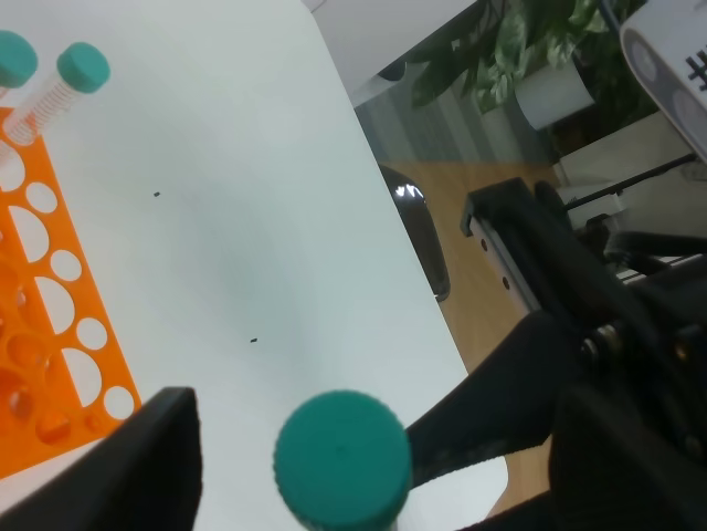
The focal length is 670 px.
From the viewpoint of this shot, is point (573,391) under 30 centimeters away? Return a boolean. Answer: true
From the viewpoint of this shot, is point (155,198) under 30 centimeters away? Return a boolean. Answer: false
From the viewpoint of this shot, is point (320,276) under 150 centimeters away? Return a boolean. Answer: true
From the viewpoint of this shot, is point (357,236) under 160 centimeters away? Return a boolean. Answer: true
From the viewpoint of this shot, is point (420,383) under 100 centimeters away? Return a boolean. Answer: true
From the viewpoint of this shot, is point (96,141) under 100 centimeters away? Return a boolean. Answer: true
